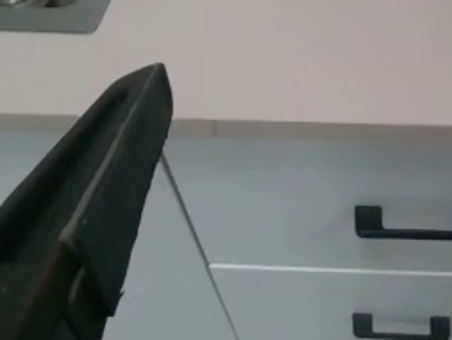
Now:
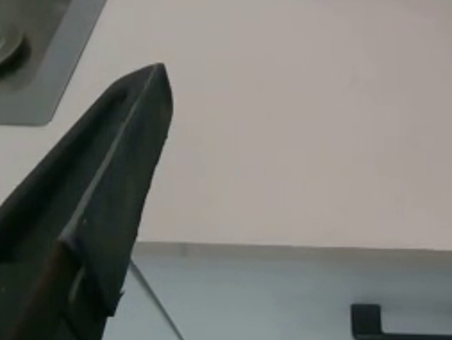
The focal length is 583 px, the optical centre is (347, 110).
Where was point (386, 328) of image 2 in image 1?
[387, 225]
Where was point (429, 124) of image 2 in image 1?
[423, 32]
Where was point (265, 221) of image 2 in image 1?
[282, 104]
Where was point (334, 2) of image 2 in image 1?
out of view
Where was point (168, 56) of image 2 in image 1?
out of view
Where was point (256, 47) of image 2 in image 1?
out of view
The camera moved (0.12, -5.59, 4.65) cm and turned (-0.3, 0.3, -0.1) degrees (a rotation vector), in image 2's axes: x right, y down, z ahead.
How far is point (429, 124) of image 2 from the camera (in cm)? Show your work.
In image 1: (423, 32)
Lens distortion: small
Corrected for the turn = (423, 32) rotated by (0.3, -0.3, 0.1) degrees = (420, 29)
Shift in y = 29 - 124 = -95 px
Pixels from centre = 29 - 110 = -81 px
Depth = (focal length * move down - pixels from centre * move ahead) / shift = (583 * (-5.59) - (-81) * 4.65) / (-95) = (-3258.97 - (-376.65)) / (-95) = -2882.32 / (-95) = 30.3 cm
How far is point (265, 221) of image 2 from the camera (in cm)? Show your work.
In image 1: (282, 104)
Lens distortion: small
Corrected for the turn = (282, 104) rotated by (0.3, -0.3, 0.1) degrees = (279, 101)
Shift in y = 101 - 221 = -120 px
Pixels from centre = 101 - 110 = -9 px
Depth = (focal length * move down - pixels from centre * move ahead) / shift = (583 * (-5.59) - (-9) * 4.65) / (-120) = (-3258.97 - (-41.85)) / (-120) = -3217.12 / (-120) = 26.8 cm
